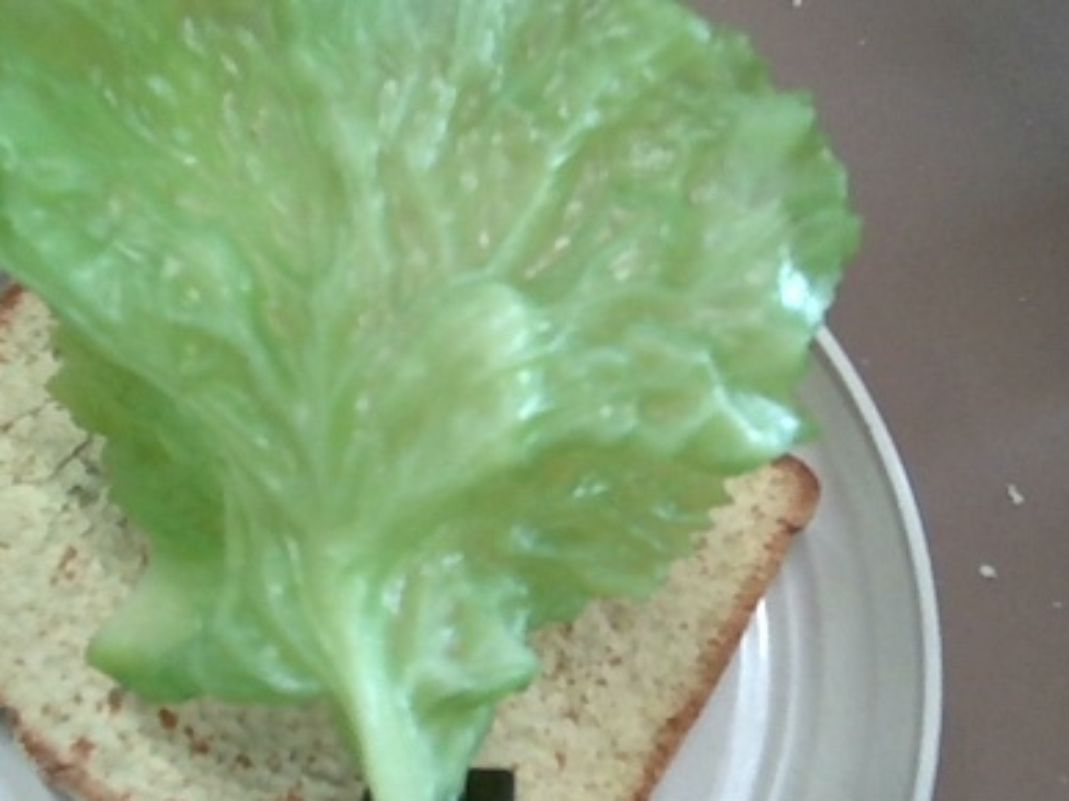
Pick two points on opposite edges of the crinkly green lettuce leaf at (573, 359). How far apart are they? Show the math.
True size ≈ 9.9 cm
Edges: (146, 535), (854, 245)
Apparent size = √((854 − 146)² + (535 − 245)²) = 765 px
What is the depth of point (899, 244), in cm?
24.6
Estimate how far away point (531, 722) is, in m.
0.178
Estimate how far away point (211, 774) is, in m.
0.170
